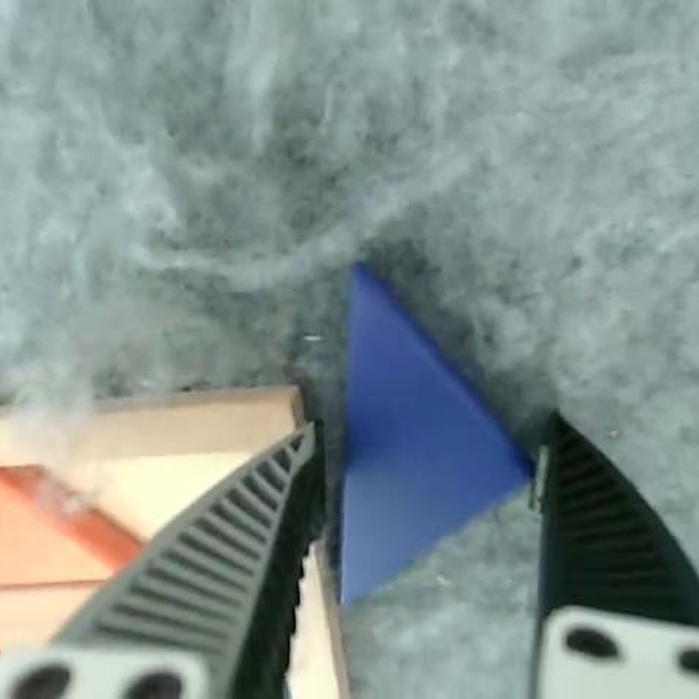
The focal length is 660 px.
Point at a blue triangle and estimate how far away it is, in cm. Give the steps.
Position in the image: (411, 431)
Endpoints: (347, 434), (513, 441)
Size in the image = √((513 - 347)² + (441 - 434)²) = 166 px
Physical size ≈ 2.9 cm
Distance = focal length · physical size / size in the image = 660 · 2.9 / 166 = 11.5 cm
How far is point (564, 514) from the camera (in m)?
0.097
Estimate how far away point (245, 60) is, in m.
0.100
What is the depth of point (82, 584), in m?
0.134
